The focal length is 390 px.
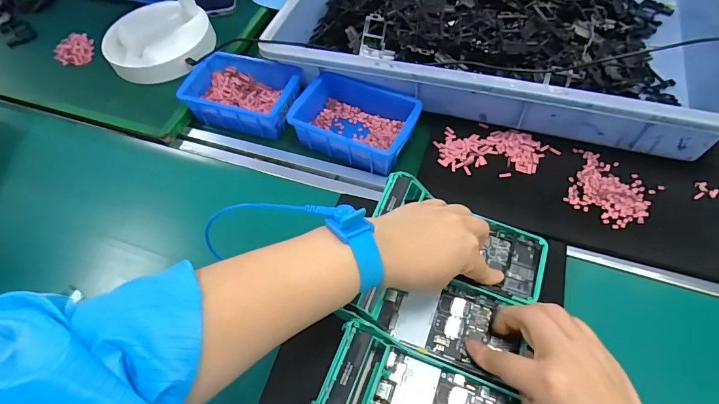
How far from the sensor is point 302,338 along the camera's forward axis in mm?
380

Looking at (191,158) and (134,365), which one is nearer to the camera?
(134,365)

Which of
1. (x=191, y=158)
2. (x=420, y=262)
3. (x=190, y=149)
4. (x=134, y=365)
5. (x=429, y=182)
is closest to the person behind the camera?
(x=134, y=365)

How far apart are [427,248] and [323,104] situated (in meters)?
0.297

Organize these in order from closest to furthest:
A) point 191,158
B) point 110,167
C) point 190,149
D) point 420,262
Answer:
point 420,262 → point 190,149 → point 110,167 → point 191,158

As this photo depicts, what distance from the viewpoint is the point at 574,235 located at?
16.19 inches

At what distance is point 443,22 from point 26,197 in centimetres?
59.7

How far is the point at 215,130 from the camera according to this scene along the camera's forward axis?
1.823 feet

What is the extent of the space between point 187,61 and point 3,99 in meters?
0.268

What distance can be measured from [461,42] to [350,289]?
1.180ft

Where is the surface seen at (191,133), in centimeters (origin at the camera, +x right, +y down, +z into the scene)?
(-23.0, -9.4, 54.2)

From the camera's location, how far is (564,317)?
30.8cm

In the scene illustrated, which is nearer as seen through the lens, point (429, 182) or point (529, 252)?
point (529, 252)

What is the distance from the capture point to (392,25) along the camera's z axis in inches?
20.03

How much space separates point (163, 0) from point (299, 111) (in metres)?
0.328

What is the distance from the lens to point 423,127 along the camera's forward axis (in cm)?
51.1

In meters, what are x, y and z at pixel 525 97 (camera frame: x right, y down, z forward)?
(0.182, -0.114, 0.433)

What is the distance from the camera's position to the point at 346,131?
1.688 ft

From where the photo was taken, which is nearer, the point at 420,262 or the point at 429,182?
the point at 420,262

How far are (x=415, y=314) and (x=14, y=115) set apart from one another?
61.1 cm

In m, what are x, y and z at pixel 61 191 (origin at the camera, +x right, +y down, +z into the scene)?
(-0.429, -0.016, 0.567)

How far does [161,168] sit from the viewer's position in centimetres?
69.4

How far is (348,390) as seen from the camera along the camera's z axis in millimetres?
294
